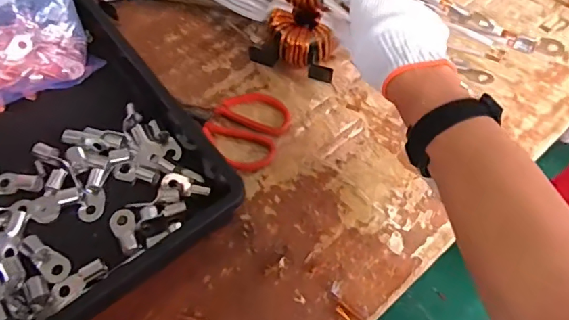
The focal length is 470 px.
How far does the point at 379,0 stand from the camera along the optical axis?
433 mm

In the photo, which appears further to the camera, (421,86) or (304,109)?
(304,109)

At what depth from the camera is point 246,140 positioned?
53.7 cm

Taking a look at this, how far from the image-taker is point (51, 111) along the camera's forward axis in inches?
22.10

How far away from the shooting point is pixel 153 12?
0.626 metres

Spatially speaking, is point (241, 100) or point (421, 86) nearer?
point (421, 86)

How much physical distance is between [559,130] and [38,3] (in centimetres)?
59.4

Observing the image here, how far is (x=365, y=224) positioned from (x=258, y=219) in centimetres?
10.7

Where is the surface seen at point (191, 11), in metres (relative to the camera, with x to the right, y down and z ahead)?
(-0.125, -0.204, 0.633)

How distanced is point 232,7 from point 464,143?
391 millimetres

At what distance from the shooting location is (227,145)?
1.752ft

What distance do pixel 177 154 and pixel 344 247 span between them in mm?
203

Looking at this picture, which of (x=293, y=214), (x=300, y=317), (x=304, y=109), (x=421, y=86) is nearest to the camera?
(x=421, y=86)

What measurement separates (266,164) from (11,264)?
0.251 m

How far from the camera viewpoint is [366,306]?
438 millimetres

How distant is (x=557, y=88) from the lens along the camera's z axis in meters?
0.556

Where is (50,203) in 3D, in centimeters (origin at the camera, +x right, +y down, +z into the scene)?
(-23.0, 4.2, 48.1)

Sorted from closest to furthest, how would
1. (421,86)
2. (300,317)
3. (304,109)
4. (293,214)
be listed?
(421,86), (300,317), (293,214), (304,109)

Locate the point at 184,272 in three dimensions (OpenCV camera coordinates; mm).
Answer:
(-92, 103, 454)

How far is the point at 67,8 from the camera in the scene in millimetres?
521

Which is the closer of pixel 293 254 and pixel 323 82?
pixel 293 254

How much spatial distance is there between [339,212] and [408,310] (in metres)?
0.824

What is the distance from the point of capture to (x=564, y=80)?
562mm
